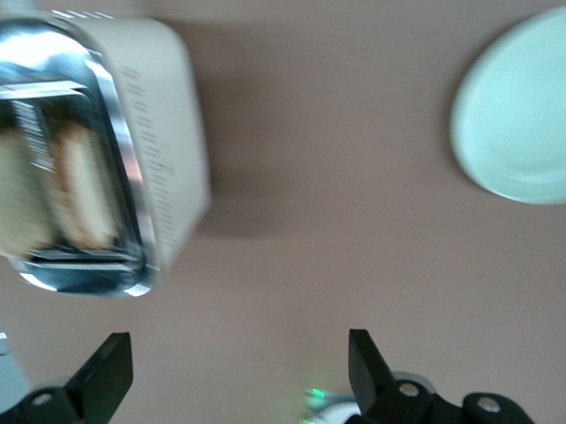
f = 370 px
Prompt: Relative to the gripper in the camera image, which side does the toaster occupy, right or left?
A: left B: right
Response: A: left

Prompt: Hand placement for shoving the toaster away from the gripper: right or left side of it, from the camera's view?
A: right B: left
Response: A: right

